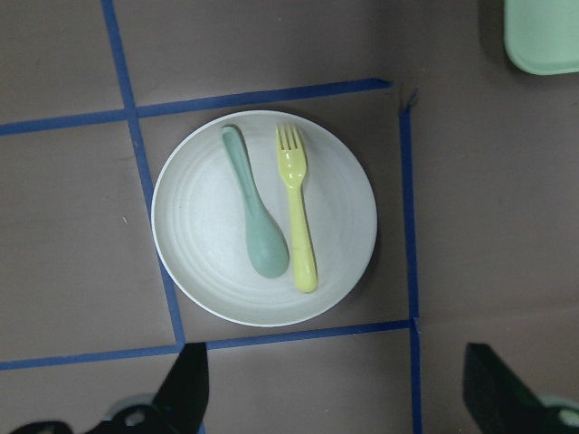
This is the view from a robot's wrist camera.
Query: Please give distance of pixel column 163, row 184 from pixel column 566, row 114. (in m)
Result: 0.366 m
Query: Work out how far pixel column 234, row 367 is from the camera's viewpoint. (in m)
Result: 0.439 m
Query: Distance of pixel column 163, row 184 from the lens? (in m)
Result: 0.364 m
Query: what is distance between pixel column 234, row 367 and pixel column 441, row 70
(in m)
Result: 0.350 m
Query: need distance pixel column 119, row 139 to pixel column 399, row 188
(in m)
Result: 0.258 m
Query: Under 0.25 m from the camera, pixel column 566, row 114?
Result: no
